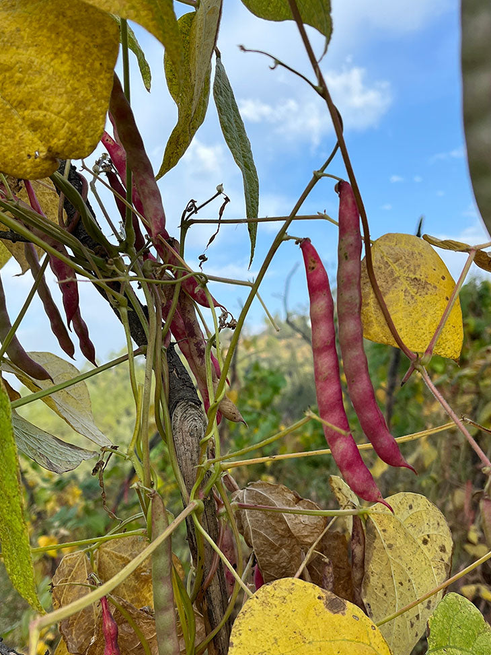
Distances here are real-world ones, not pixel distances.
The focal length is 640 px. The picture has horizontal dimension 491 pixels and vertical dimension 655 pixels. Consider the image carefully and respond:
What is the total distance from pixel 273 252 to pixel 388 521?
294mm

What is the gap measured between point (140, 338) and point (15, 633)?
6.87ft

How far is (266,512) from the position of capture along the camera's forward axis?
0.61 metres

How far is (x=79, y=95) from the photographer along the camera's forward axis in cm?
36

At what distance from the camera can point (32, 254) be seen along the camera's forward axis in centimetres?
67

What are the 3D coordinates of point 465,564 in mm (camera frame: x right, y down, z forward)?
(814, 875, 2285)

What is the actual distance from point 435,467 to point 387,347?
62 cm

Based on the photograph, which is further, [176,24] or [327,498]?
[327,498]

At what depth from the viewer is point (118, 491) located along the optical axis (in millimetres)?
2814

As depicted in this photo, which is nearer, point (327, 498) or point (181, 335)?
point (181, 335)

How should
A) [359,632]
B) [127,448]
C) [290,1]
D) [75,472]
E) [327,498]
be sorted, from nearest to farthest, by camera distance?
[290,1] → [359,632] → [127,448] → [327,498] → [75,472]

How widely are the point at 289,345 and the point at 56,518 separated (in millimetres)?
3044

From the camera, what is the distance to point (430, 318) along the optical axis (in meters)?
0.55

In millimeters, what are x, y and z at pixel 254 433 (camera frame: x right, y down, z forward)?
(47, 550, 3252)

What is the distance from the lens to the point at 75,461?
54cm

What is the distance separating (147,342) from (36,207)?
222 mm

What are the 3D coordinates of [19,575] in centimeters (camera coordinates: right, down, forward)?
(-14, 15, 37)

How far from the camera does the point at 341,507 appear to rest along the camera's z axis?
0.67 meters

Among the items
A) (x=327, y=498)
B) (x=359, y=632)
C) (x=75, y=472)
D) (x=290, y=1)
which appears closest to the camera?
(x=290, y=1)

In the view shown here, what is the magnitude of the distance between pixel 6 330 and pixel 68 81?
0.33m

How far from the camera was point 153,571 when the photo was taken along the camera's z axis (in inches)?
16.9

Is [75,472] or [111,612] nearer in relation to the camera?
[111,612]

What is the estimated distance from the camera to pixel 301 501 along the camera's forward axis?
2.18 feet
